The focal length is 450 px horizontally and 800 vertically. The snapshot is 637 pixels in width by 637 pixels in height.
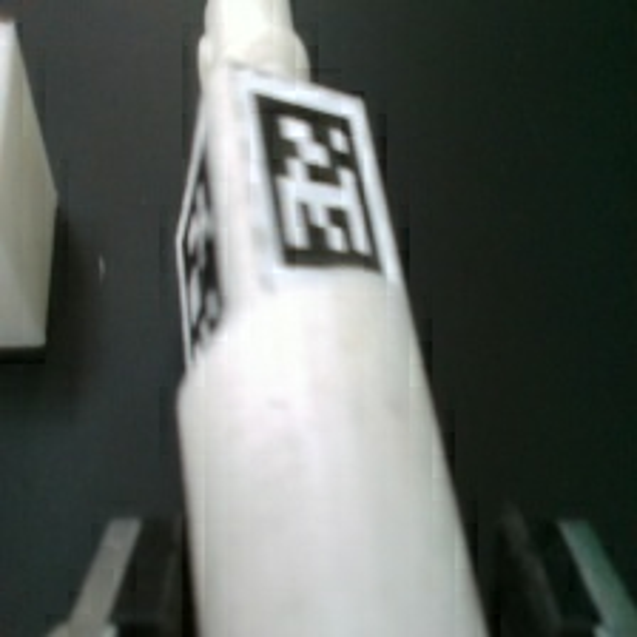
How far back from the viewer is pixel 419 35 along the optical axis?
14.4cm

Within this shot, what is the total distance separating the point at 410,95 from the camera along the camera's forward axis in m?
0.136

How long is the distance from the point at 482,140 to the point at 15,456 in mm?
129

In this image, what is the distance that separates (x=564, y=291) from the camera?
0.134 meters

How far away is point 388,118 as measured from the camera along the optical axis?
0.132 m

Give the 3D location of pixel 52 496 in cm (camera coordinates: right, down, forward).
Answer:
(-5.2, 2.0, 8.6)

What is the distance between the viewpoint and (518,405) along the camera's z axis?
0.119 metres

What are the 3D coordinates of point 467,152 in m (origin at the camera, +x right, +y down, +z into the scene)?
(0.044, -0.028, 0.137)

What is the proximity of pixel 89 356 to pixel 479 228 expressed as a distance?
0.336 feet

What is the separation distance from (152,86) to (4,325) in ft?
0.155

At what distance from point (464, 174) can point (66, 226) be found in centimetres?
10.5

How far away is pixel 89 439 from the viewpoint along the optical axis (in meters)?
0.090

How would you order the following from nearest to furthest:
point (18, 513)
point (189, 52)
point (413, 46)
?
point (18, 513)
point (189, 52)
point (413, 46)

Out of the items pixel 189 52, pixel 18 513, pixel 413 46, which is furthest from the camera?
pixel 413 46

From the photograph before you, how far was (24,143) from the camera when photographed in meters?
0.079

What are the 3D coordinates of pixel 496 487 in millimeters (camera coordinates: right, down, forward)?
(43, 24, 111)

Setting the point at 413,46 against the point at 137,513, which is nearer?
the point at 137,513

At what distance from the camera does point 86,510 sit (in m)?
0.087

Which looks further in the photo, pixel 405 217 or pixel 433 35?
pixel 433 35

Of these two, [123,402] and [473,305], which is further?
[473,305]

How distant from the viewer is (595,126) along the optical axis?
15.6cm

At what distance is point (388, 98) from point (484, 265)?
39 millimetres
